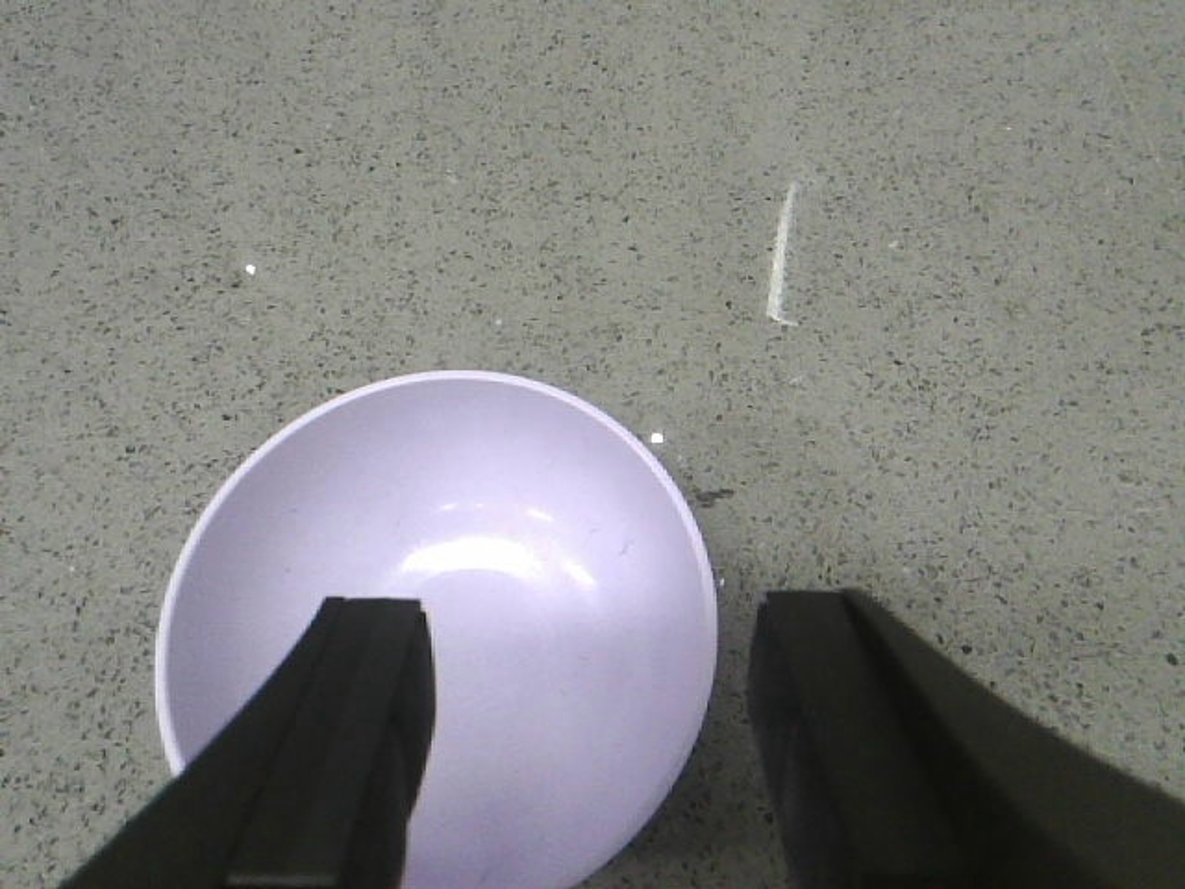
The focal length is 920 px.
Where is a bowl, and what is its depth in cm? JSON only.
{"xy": [478, 495], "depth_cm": 27.3}
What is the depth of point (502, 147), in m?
0.37
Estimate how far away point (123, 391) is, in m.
0.32
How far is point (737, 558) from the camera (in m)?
0.29
